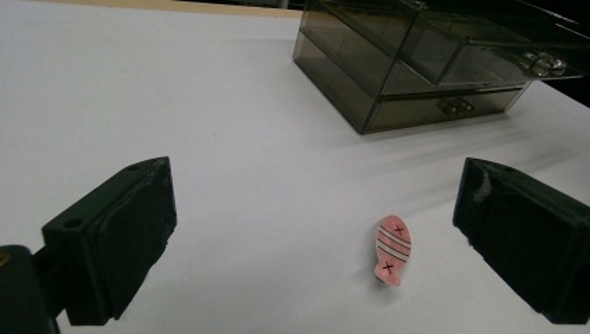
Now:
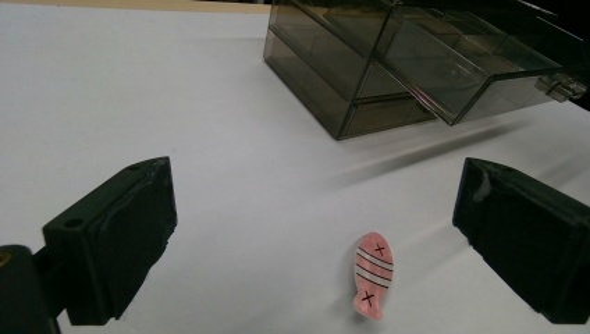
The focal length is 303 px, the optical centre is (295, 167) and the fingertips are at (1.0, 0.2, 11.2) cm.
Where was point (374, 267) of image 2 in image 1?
[393, 243]
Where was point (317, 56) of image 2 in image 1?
[345, 57]
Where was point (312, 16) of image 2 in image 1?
[343, 19]
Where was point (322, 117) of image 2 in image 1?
[347, 114]
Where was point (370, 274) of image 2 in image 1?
[390, 249]
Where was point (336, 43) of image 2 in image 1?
[363, 45]
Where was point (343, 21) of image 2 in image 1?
[371, 25]
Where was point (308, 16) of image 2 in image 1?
[339, 19]
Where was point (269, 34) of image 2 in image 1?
[299, 36]
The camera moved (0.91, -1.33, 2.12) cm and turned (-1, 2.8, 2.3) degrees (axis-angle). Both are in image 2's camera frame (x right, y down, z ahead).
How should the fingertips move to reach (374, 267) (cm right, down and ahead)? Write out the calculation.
Match in image 1: (393, 243)
Lens distortion: small
With the camera's turn undone = (393, 243) rotated by (1, -2.8, -2.3) degrees = (379, 233)
Parallax in y = 233 - 267 = -34 px
Pixels from centre = 233 - 167 = 66 px
Depth = (focal length · move down - pixels from centre · move ahead) / parallax = (303 · (-1.33) - 66 · 2.12) / (-34) = (-402.99 - 139.92) / (-34) = -542.91 / (-34) = 16.0 cm
Right of the camera = (x - centre x) · depth / focal length = (374 - 295) · 16.0 / 303 = 4.2 cm
Down from the camera = (y - centre y) · depth / focal length = (267 - 167) · 16.0 / 303 = 5.3 cm
From the fingertips = (right, down, depth) - fingertips = (4.2, 5.3, 16.0) - (1.0, 0.2, 11.2) = (3.2, 5.1, 4.8) cm
Between the fingers? no
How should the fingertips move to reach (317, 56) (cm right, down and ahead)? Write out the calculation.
Match in image 1: (345, 57)
Lens distortion: small, but the shift is too small to rely on once the turn is undone
Depth by eye ≈ 23.8 cm
Right of the camera = (x - centre x) · depth / focal length = (317 - 295) · 23.8 / 303 = 1.7 cm
Down from the camera = (y - centre y) · depth / focal length = (56 - 167) · 23.8 / 303 = -8.7 cm
From the fingertips = (right, down, depth) - fingertips = (1.7, -8.7, 23.8) - (1.0, 0.2, 11.2) = (0.7, -8.9, 12.6) cm
Between the fingers? no
